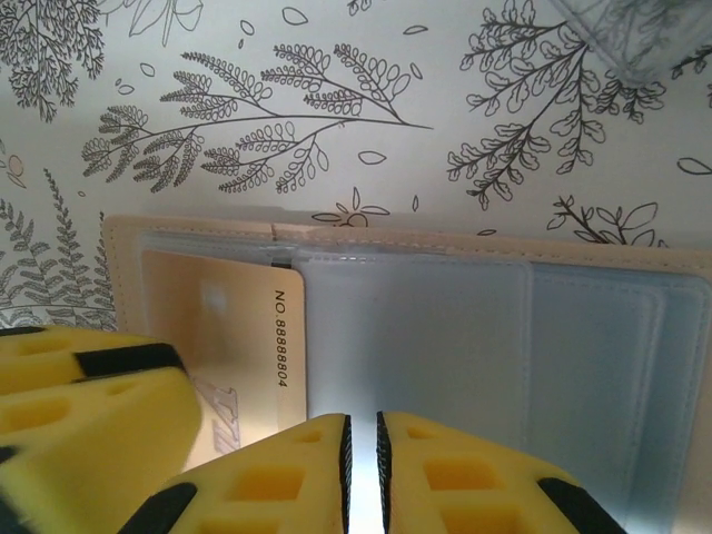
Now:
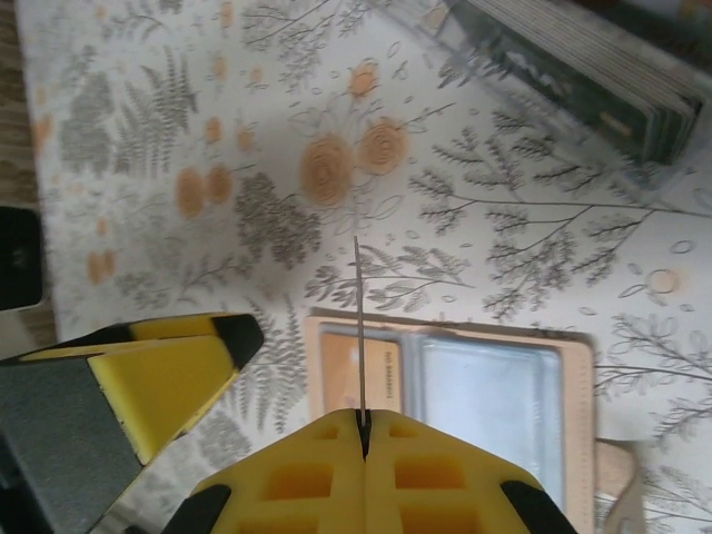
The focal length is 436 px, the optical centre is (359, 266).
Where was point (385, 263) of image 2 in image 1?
[236, 88]
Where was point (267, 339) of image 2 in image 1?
[25, 262]
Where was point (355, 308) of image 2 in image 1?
[180, 192]
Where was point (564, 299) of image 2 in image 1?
[643, 141]
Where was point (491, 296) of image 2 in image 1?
[468, 145]
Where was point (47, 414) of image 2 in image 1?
out of view
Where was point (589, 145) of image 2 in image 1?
out of view
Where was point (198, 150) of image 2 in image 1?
out of view
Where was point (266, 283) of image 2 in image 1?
[10, 152]
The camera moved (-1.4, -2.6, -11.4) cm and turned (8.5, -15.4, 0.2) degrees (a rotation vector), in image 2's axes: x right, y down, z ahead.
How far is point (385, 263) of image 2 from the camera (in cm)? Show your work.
Match in image 1: (236, 88)
Lens distortion: small
Without the rotation = (236, 88) rotated by (-8.5, 15.4, -0.2) degrees = (359, 165)
Parallax in y = 165 - 263 = -98 px
Pixels from centre = 165 - 266 = -101 px
Depth = (focal length * move down - pixels from centre * move ahead) / parallax = (436 * (-2.6) - (-101) * (-11.4)) / (-98) = (-1133.6 - 1151.4) / (-98) = -2285 / (-98) = 23.3 cm
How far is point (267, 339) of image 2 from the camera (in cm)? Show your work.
Match in image 1: (25, 262)
Lens distortion: small
Without the rotation = (25, 262) rotated by (-8.5, 15.4, -0.2) degrees = (181, 324)
Parallax in x = 181 - 267 = -86 px
Pixels from centre = 181 - 359 = -178 px
Depth = (focal length * move right - pixels from centre * move ahead) / parallax = (436 * (-1.4) - (-178) * (-11.4)) / (-86) = (-610.4 - 2029.2) / (-86) = -2639.6 / (-86) = 30.7 cm
